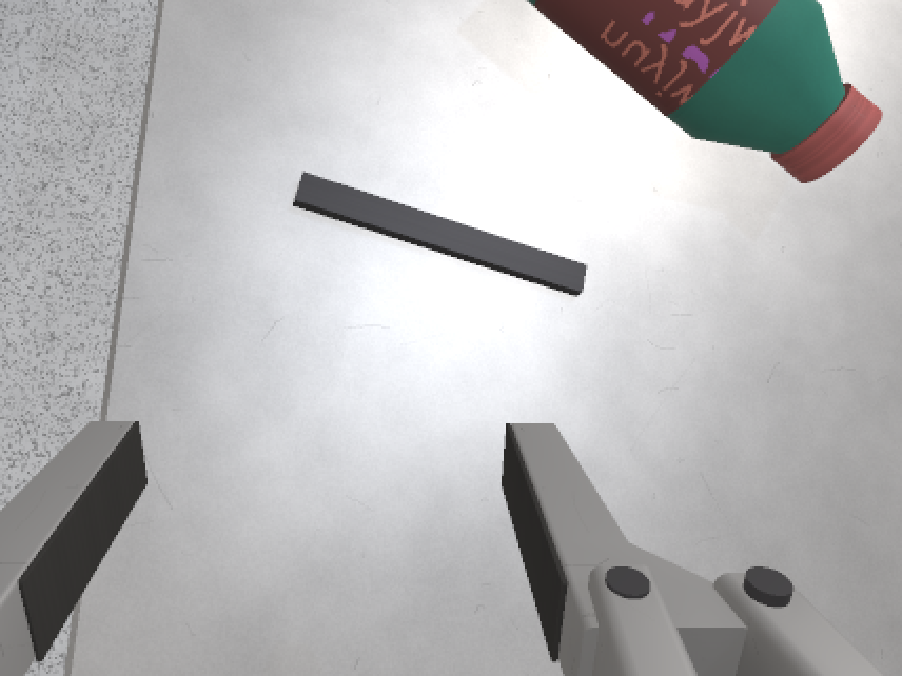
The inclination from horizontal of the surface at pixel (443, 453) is 0 degrees.
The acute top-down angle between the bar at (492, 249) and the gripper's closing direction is 13 degrees.
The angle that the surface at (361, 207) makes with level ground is 1 degree.
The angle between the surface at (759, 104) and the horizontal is 67 degrees.
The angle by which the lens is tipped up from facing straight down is 23 degrees.
